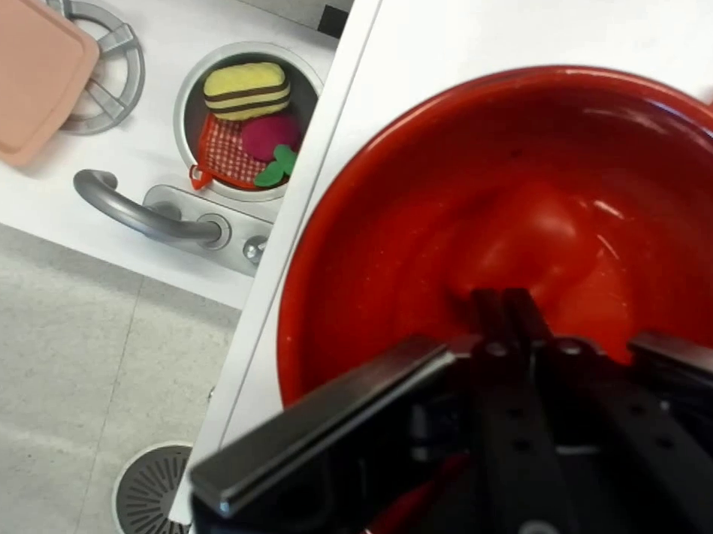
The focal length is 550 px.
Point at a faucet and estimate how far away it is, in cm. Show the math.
Location: (147, 218)
Opposite edges: (73, 179), (213, 244)
Apparent size = √((213 - 73)² + (244 - 179)²) = 154 px
True size ≈ 13.5 cm
Depth = focal length · true size / apparent size = 550 · 13.5 / 154 = 48.2 cm
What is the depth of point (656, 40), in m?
0.21
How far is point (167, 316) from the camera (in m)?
1.06
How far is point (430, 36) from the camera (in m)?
0.20
